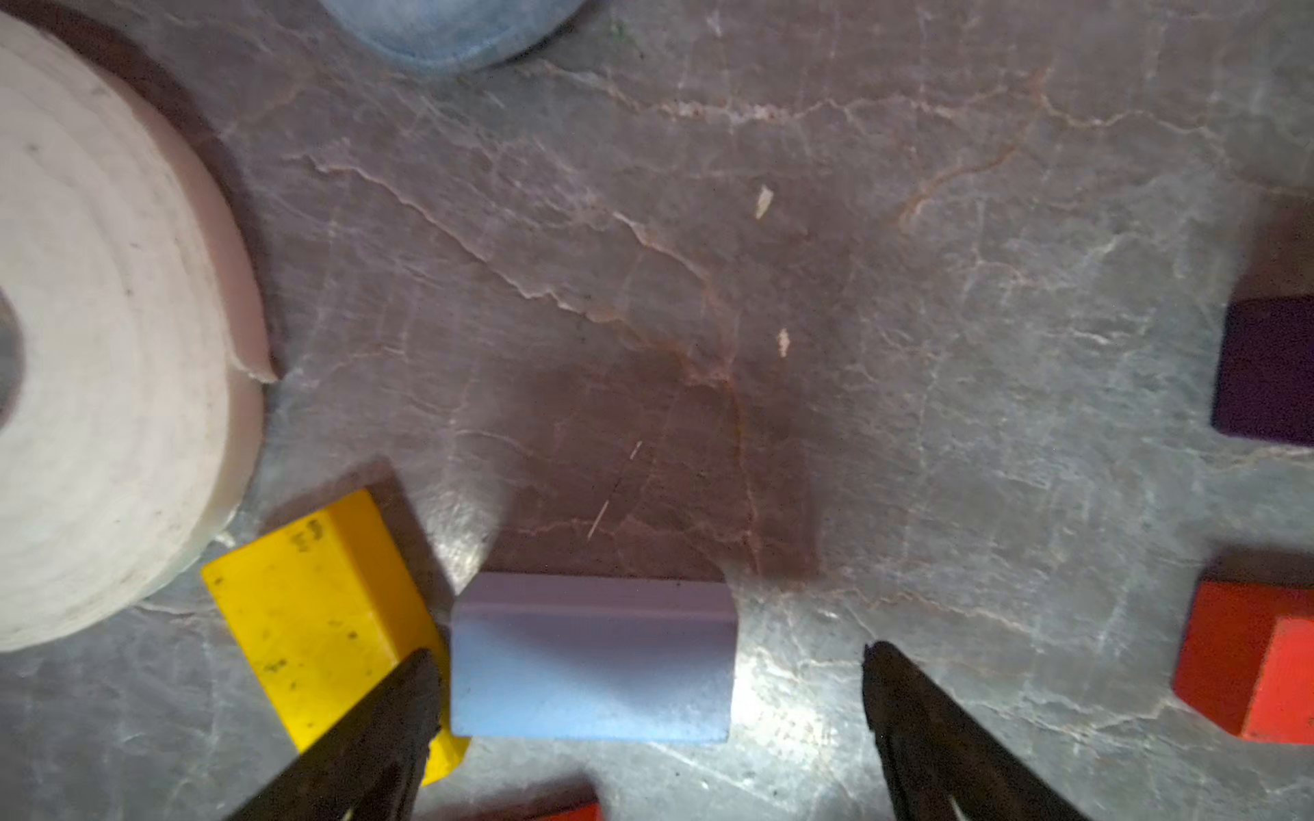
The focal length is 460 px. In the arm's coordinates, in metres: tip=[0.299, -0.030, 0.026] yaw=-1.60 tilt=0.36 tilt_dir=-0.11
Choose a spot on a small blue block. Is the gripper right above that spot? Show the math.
Small blue block: pixel (577, 657)
Spot straight below the gripper: (651, 660)
Offset right in the picture ≈ -0.016 m
Offset up in the picture ≈ 0.001 m
Picture right, in the arm's axes = (cos(yaw), sin(yaw)) = (cos(-1.60), sin(-1.60)) = (-0.029, -1.000)
Picture up, in the arm's axes = (-sin(yaw), cos(yaw)) = (1.000, -0.029)
Move = offset right × picture right + offset up × picture up = -0.016 × (-0.029, -1.000) + 0.001 × (1.000, -0.029) = (0.001, 0.016) m
Goal = tip + move = (0.299, -0.030) + (0.001, 0.016) = (0.300, -0.014) m
Distance to move = √(0.001² + 0.016²) = 0.016 m
Lined up (within 0.02 m)? 0.016 < 0.02, so yes
